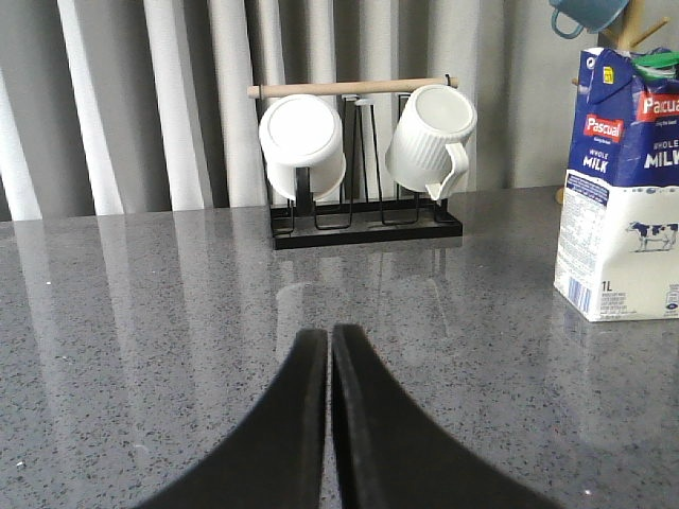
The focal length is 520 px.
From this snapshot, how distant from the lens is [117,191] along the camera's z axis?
0.734 m

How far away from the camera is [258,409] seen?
8.0 cm

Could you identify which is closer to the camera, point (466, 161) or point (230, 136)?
point (466, 161)

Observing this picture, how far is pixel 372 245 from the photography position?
591 mm

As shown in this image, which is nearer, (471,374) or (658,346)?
(471,374)

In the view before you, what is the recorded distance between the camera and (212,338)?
0.404 metres

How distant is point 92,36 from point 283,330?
49.6cm

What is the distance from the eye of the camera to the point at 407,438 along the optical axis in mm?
71

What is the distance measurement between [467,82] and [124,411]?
0.620m

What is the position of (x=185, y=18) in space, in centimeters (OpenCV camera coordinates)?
(-20.4, -28.0, 68.9)

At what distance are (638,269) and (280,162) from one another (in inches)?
12.96

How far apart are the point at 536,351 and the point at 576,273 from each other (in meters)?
0.088

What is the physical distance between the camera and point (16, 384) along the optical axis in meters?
0.356

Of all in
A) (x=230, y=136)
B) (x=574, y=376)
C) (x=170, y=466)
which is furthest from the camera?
(x=230, y=136)

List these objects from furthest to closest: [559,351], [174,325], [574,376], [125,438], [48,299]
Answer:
[48,299], [174,325], [559,351], [574,376], [125,438]

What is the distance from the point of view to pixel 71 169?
2.467 feet

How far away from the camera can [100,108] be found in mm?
694

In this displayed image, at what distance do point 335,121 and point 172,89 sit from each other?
28.6cm

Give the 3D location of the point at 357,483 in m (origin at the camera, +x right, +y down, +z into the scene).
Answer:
(0.002, 0.033, 0.068)

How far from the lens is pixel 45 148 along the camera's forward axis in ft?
2.369

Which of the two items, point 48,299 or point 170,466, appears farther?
point 48,299

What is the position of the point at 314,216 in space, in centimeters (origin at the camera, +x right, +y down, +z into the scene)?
(-3.1, -1.8, 63.8)

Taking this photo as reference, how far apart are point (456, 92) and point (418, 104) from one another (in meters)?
0.050
